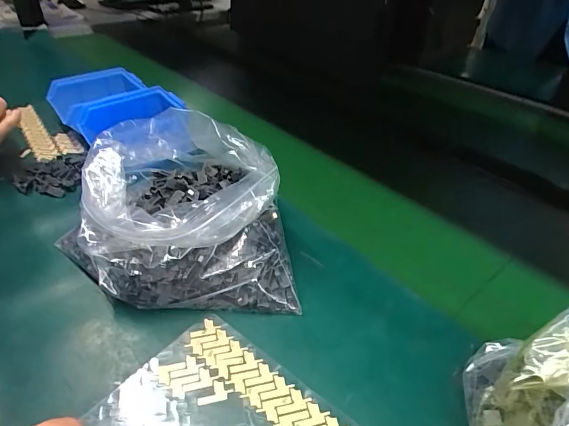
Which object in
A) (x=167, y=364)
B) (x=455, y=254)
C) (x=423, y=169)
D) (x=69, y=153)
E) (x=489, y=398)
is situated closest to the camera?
(x=489, y=398)

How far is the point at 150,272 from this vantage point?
1.135 ft

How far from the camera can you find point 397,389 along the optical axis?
30.5cm

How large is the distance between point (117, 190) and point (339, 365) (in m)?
0.252

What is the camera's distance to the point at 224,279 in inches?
14.27

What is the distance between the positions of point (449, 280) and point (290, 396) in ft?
0.673

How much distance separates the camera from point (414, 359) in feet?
1.074

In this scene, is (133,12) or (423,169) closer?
(423,169)

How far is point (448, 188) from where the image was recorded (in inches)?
24.03

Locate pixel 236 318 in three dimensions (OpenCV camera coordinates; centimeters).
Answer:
(-4.4, 9.7, 36.2)

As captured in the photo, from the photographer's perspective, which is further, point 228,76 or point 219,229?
point 228,76

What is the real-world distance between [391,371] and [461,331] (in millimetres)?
79

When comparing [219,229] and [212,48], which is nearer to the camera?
[219,229]

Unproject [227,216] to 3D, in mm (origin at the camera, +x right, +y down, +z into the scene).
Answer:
(-50, 3, 340)

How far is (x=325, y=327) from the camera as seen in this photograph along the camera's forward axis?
0.357 meters

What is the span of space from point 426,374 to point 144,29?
1.186m

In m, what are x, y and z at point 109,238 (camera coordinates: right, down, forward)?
(-0.152, 0.022, 0.341)

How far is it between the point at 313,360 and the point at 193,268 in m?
0.135

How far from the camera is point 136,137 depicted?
43.6 centimetres

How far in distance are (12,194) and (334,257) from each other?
41.4 centimetres

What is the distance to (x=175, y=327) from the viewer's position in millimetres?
351

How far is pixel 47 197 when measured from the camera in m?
0.497

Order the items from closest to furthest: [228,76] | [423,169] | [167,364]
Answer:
1. [167,364]
2. [423,169]
3. [228,76]
